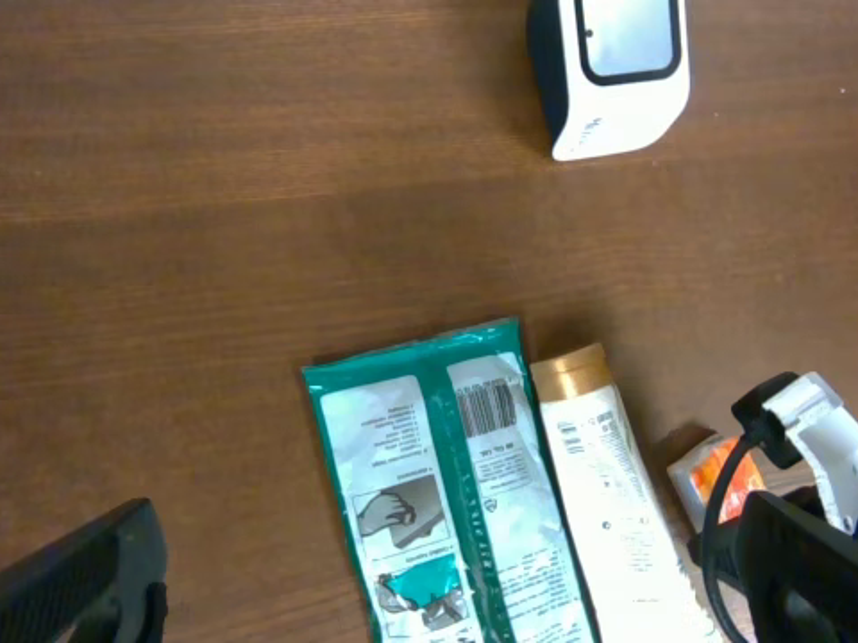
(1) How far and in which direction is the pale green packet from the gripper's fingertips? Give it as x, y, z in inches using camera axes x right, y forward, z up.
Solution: (-0.8, 10.6, -0.7)
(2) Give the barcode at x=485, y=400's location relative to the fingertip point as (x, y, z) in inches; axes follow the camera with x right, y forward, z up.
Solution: (0.8, 10.9, -0.7)
